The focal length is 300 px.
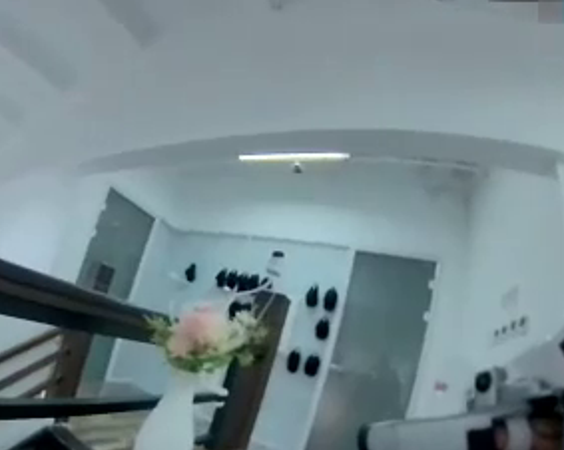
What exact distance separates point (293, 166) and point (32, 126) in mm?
3523

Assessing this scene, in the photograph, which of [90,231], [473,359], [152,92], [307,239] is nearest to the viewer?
[473,359]

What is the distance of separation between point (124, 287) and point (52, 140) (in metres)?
2.021

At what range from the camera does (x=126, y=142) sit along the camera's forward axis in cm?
236.8

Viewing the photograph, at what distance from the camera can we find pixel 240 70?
88.97 inches

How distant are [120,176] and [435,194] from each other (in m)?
3.667

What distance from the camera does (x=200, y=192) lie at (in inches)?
167.90

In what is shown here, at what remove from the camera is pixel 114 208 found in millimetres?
3373

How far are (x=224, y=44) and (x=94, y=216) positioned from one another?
7.292 ft

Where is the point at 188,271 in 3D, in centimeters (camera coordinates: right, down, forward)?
(-125.5, 61.0, 394.3)

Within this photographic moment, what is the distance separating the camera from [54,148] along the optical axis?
2845 mm

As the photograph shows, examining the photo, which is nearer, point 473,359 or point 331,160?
point 473,359

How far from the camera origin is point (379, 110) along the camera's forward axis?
1.736 m

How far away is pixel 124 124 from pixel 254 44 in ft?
4.170

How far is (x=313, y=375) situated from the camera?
3030 millimetres

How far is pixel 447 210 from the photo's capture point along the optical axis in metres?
3.463

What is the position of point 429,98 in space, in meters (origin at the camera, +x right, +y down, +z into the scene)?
(0.815, -0.708, 1.684)

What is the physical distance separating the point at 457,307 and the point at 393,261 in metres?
0.827

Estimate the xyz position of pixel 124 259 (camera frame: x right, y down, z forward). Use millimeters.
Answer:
(-1947, 371, 3429)

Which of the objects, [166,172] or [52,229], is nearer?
[52,229]

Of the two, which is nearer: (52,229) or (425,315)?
(52,229)

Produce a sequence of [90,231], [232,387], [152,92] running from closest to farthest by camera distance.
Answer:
[232,387] < [152,92] < [90,231]

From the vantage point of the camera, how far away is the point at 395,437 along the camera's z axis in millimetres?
151
